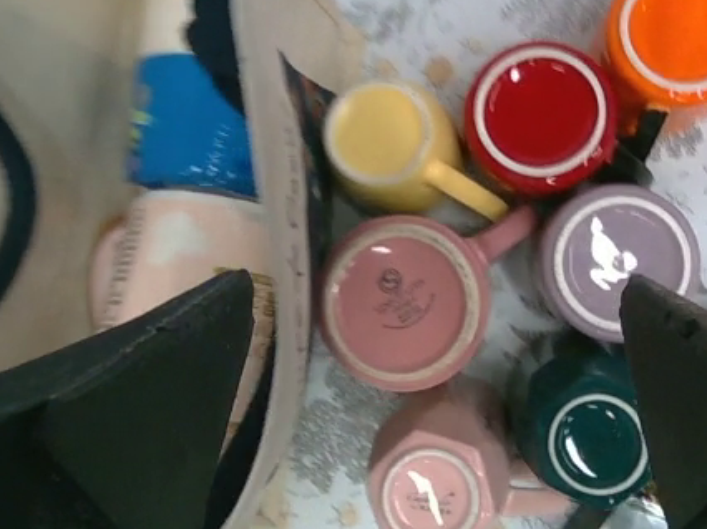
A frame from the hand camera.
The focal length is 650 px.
For the small pink mug at pixel (443, 471) to get to the dark green mug at pixel (573, 400), it must be dragged across the image to the right.
Horizontal direction the red mug at pixel (540, 110) must be moved in the image to align with the gripper: left.
In this shot, the vertical image direction of the small pink mug at pixel (443, 471) with respect to the red mug at pixel (540, 110) is down.
For the dark green mug at pixel (573, 400) versus the red mug at pixel (540, 110) in the camera frame, the vertical direction is down.
